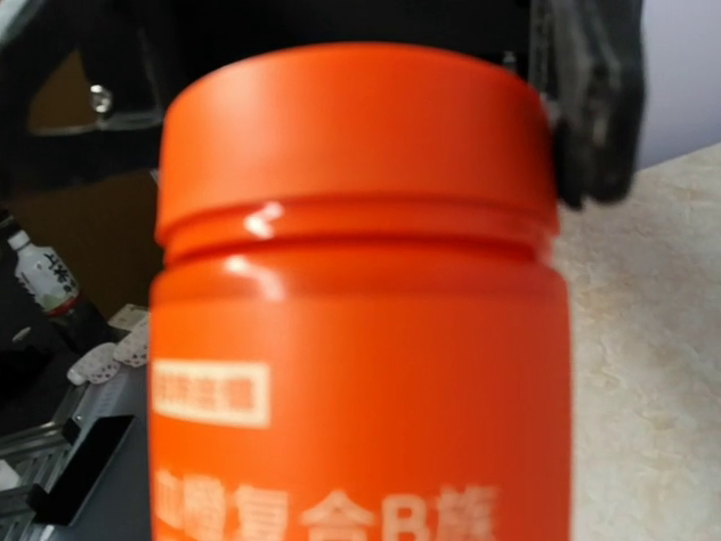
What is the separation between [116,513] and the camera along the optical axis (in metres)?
0.555

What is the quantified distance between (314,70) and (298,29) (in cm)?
8.4

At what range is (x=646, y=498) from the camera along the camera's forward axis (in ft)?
1.189

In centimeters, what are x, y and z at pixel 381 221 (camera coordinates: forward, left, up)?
(5.1, -0.2, 0.4)

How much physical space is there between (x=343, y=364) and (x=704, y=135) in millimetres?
846

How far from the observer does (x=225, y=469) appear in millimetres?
51

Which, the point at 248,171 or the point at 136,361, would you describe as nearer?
the point at 248,171

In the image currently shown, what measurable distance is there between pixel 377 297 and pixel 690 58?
2.637ft

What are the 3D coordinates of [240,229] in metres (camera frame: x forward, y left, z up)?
(0.055, 0.012, 0.004)

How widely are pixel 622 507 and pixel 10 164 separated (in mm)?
410

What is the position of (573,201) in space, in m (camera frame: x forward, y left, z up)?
(0.066, -0.025, 0.008)

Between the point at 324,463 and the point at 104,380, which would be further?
the point at 104,380

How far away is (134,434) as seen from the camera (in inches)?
26.04

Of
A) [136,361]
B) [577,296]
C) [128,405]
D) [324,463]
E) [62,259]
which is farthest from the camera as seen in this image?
[62,259]

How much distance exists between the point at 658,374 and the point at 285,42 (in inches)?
16.93

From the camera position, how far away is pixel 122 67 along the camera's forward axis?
0.117 meters

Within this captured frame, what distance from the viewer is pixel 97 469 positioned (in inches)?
24.54

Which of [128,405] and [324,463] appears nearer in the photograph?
[324,463]

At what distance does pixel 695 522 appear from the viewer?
332mm

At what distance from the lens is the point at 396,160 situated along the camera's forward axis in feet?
0.172

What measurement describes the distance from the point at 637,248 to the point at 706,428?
0.248 m

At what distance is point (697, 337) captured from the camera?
1.491ft

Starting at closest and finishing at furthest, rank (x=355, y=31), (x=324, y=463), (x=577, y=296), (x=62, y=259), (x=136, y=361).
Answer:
(x=324, y=463), (x=355, y=31), (x=577, y=296), (x=136, y=361), (x=62, y=259)
